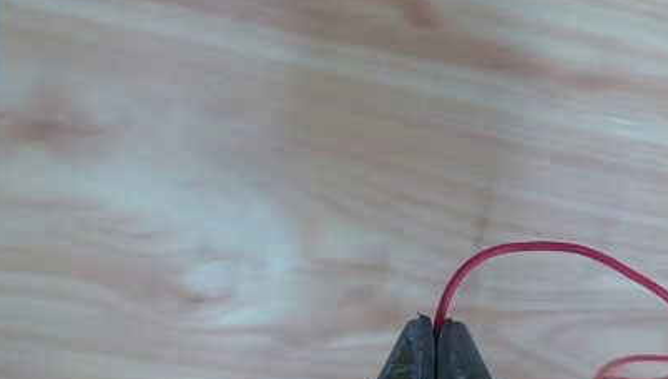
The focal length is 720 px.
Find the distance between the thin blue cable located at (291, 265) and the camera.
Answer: Not in the image
